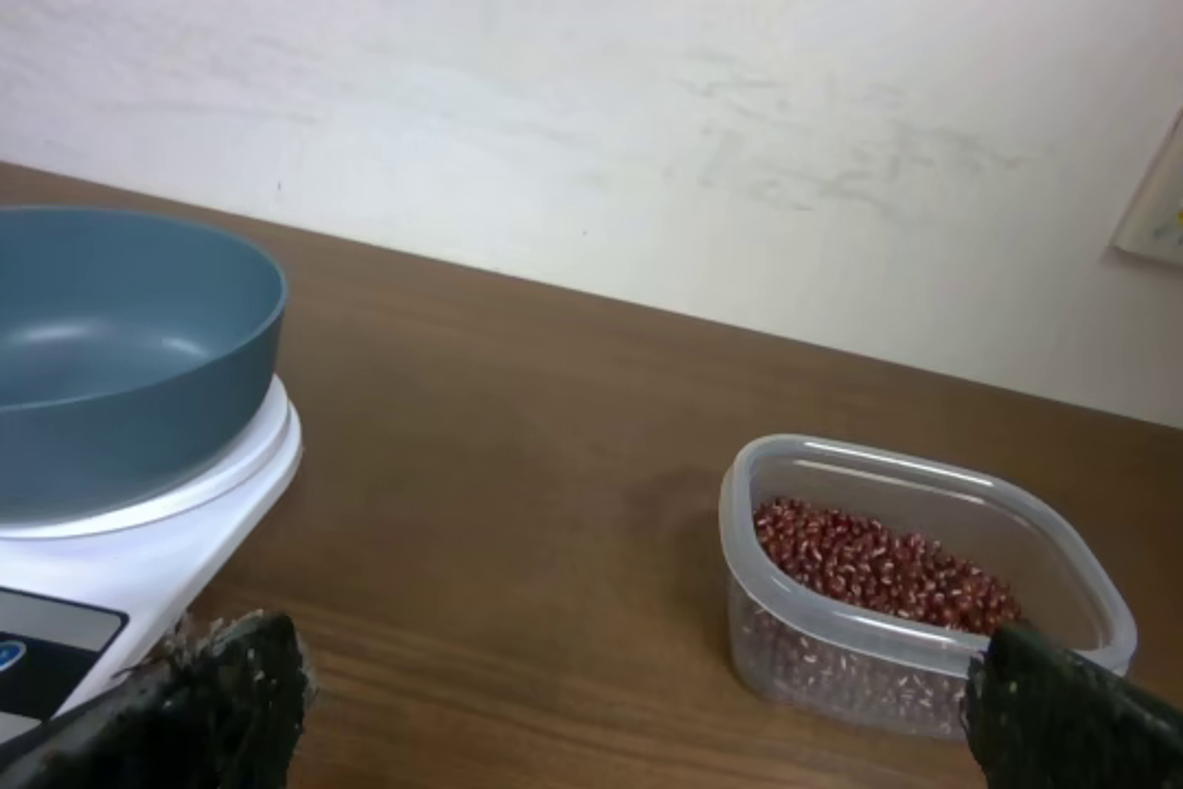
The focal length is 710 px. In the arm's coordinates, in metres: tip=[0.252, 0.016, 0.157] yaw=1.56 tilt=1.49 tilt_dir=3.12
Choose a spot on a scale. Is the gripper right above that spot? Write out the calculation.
Scale: at (75, 590)
Where the gripper would land: below the picture
Offset right in the picture ≈ -0.179 m
Offset up in the picture ≈ 0.115 m
Picture right, in the arm's axes = (cos(yaw), sin(yaw)) = (cos(1.56), sin(1.56)) = (0.011, 1.000)
Picture up, in the arm's axes = (-sin(yaw), cos(yaw)) = (-1.000, 0.011)
Move = offset right * picture right + offset up * picture up = -0.179 * (0.011, 1.000) + 0.115 * (-1.000, 0.011) = (-0.117, -0.178) m
New position = tip + move = (0.252, 0.016) + (-0.117, -0.178) = (0.135, -0.162) m
Length of the move = sqrt((-0.117)^2 + (-0.178)^2) = 0.213 m
Lined up (within 0.02 m)? 0.213 >= 0.02, so no
